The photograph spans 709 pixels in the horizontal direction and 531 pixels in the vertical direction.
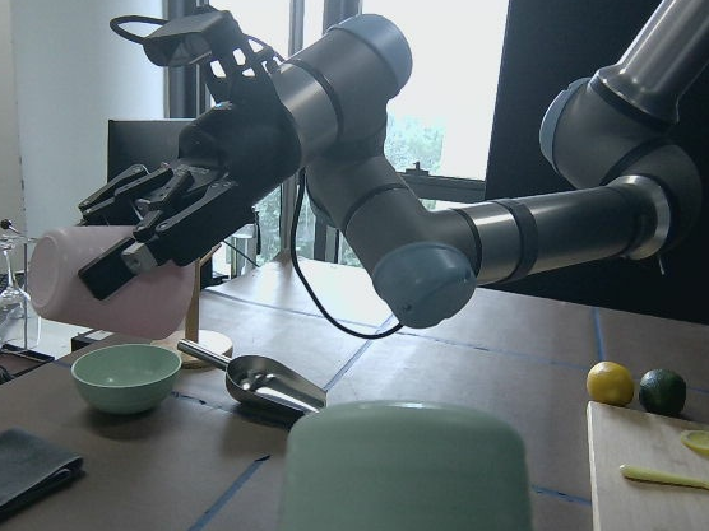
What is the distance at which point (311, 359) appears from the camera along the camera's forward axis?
977 mm

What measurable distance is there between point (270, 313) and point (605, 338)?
668mm

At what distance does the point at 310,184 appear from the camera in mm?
553

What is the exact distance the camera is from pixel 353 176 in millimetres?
516

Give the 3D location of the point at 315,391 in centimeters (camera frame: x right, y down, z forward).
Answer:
(-5.4, 17.6, 82.0)

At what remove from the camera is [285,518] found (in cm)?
11.6

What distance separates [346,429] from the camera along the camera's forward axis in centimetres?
11.5

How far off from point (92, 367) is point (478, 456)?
776 millimetres

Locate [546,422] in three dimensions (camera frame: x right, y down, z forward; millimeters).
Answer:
(269, 220, 825)

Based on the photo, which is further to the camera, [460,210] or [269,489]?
[269,489]

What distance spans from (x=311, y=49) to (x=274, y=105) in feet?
0.251

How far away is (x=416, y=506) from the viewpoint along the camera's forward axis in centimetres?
10.3

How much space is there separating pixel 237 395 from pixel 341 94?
1.496ft

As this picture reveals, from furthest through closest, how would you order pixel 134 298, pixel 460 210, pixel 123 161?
pixel 123 161
pixel 460 210
pixel 134 298

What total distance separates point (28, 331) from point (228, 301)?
0.371 metres

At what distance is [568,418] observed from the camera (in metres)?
0.842

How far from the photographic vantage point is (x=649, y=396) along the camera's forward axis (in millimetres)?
854

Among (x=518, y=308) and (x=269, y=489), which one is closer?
(x=269, y=489)

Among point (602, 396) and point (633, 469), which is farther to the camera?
point (602, 396)

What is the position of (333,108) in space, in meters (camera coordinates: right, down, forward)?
(-0.017, -0.126, 0.479)

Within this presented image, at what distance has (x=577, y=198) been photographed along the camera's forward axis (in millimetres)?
573

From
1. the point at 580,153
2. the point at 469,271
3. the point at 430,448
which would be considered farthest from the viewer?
the point at 580,153

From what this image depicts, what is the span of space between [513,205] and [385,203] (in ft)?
0.418
